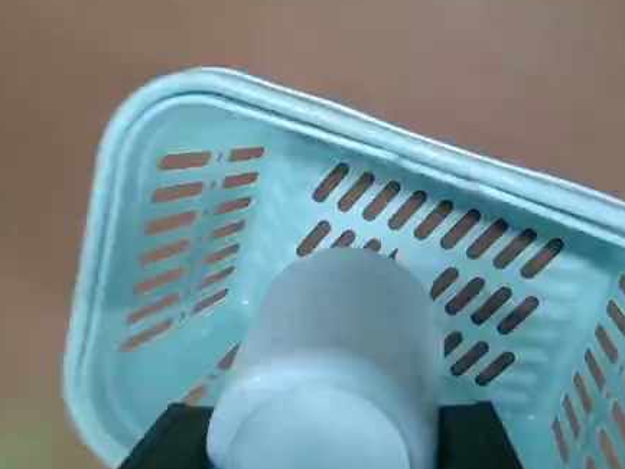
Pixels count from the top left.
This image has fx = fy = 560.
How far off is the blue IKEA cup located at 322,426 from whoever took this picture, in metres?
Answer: About 0.114 m.
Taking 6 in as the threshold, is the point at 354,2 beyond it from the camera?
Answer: Yes.
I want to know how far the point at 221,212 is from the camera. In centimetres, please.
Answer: About 34.3 cm.
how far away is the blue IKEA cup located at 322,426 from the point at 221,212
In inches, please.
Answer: About 9.5 in.
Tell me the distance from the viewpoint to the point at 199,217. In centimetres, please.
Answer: About 31.9 cm.
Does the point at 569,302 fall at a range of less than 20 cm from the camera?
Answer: No.
